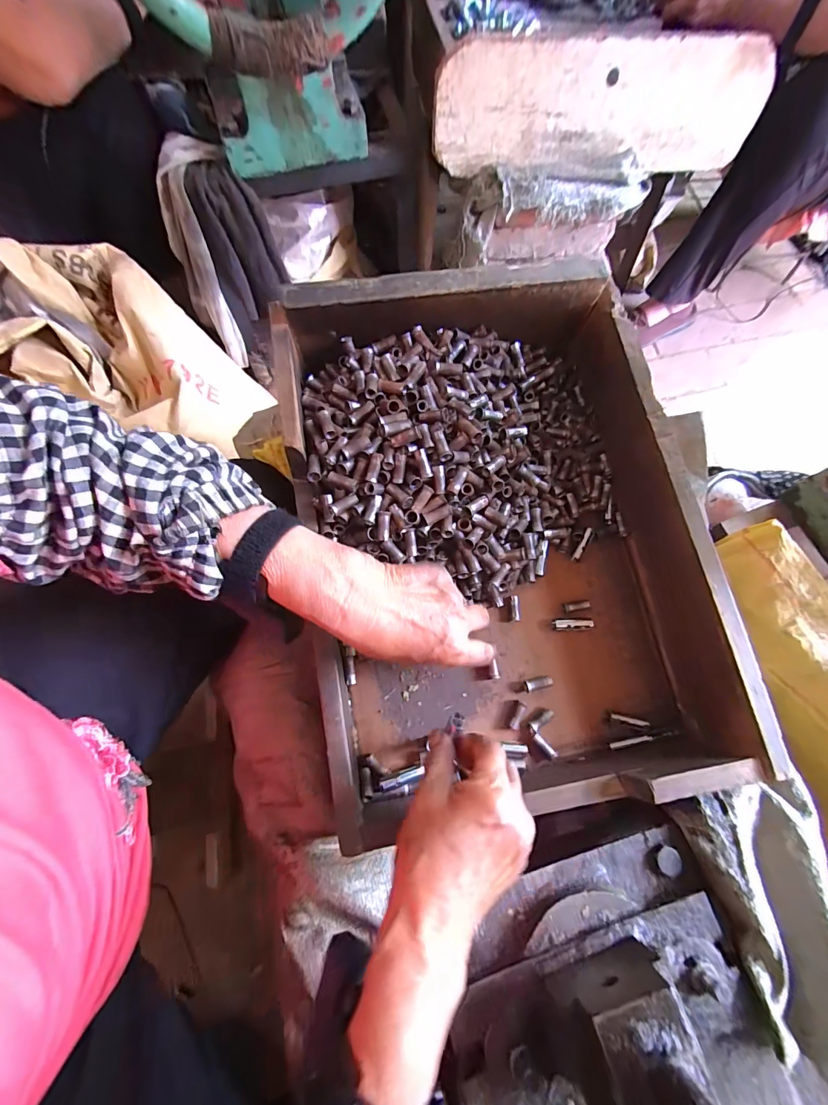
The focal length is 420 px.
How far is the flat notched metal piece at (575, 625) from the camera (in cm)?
40.7
